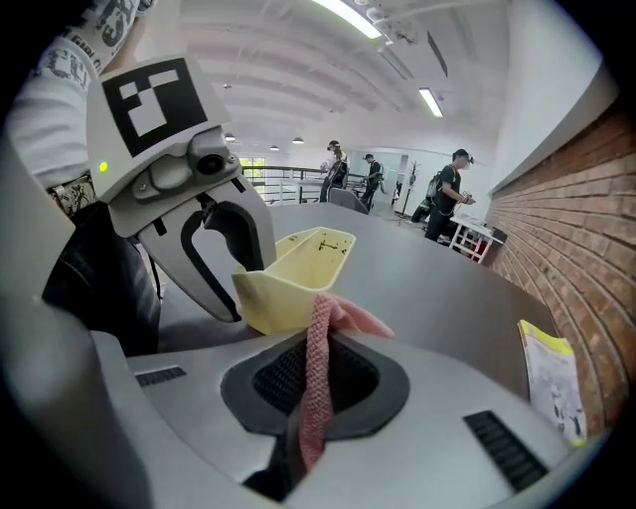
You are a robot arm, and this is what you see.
The scene depth at the cloth at x=320, y=343 is 8.1 centimetres.
In the real scene, the cloth at x=320, y=343 and pixel x=387, y=260 are separated by 32.8 centimetres, point to point.
Pixel x=232, y=210 and pixel x=316, y=338 sit about 11.3 centimetres from each other.
Straight-line distance, pixel x=424, y=135 to pixel x=182, y=239: 579.7 centimetres.
Of the pair pixel x=182, y=239 and pixel x=295, y=224, the one farther out is pixel x=295, y=224.
From where the picture was taken, pixel x=200, y=252 is about 31.1 centimetres away.
In camera coordinates, pixel x=424, y=135 has a depth of 330.0 centimetres.
